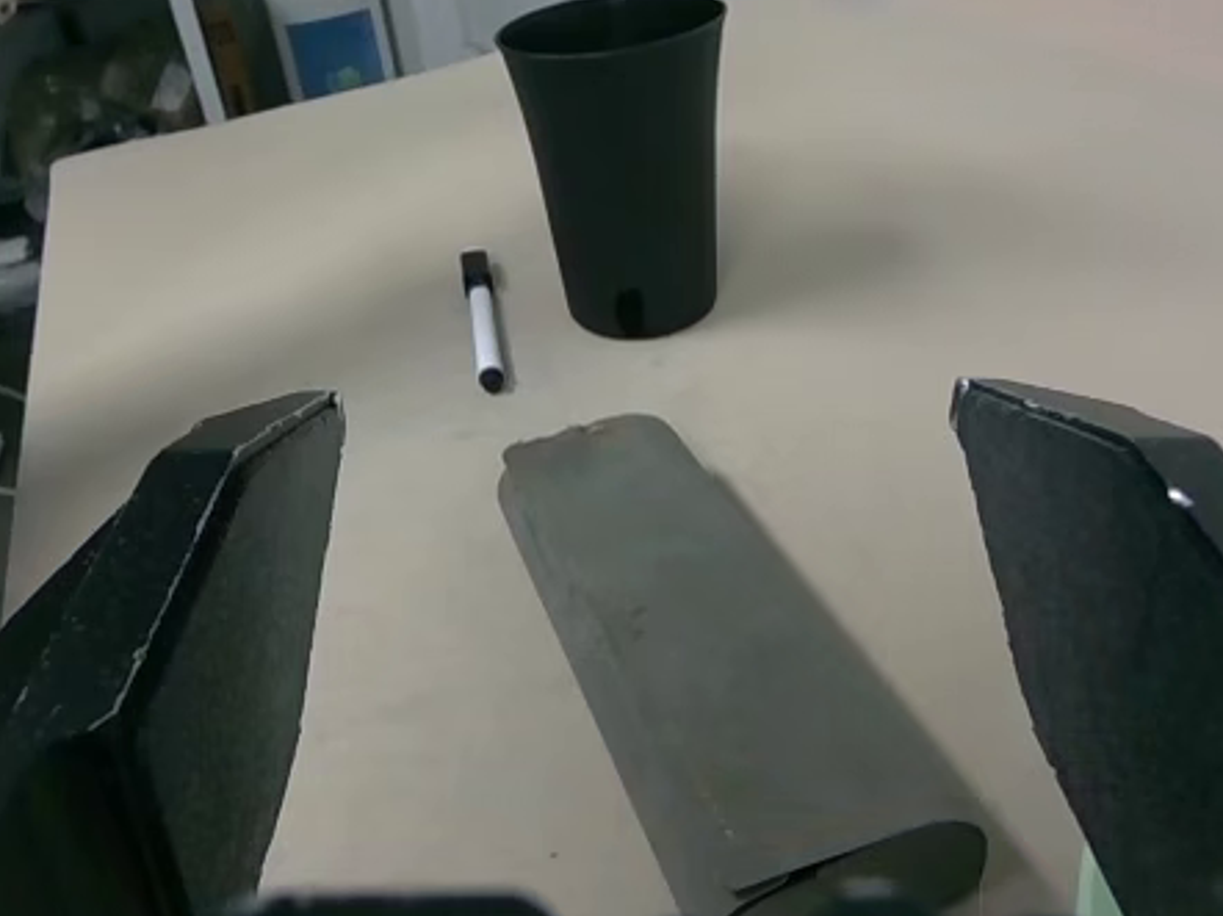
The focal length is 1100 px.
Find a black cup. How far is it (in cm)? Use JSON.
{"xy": [626, 239], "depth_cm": 38.7}
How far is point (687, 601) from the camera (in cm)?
25.8
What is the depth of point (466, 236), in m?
0.502
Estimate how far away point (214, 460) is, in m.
0.075
